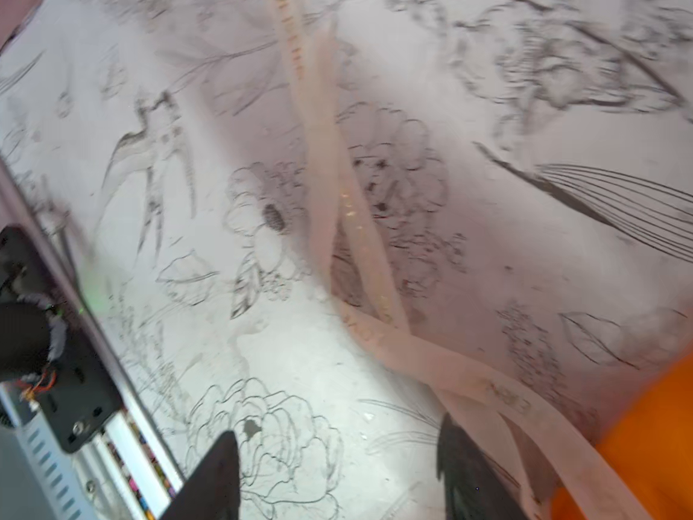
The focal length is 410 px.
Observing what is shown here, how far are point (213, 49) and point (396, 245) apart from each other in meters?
0.218

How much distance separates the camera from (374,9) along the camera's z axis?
0.292 meters

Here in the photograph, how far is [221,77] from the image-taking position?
0.327 m

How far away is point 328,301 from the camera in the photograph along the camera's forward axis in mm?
308

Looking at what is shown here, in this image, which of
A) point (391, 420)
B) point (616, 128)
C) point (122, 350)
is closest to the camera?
point (616, 128)

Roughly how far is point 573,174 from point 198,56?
0.303 m

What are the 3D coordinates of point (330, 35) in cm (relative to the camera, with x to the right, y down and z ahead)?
(-1.2, -16.2, 30.1)

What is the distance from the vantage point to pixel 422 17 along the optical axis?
0.283 metres

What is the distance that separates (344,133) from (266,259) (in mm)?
110

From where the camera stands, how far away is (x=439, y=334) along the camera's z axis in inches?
11.29

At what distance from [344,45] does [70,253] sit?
30.2 centimetres

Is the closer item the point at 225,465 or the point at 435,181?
the point at 225,465

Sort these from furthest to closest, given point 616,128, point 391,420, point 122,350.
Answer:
point 122,350 > point 391,420 > point 616,128

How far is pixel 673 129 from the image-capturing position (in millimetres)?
246

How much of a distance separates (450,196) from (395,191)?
0.039 m

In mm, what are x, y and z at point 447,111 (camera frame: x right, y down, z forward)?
(71, -98, 280)

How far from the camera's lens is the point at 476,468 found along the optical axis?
0.274 feet

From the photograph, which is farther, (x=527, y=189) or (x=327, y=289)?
(x=327, y=289)

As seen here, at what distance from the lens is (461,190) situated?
0.918 ft

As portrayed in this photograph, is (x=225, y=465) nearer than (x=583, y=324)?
Yes

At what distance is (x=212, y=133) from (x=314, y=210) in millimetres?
110

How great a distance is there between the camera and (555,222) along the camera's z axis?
26.5cm

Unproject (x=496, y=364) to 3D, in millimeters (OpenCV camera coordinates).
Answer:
(98, 63, 278)
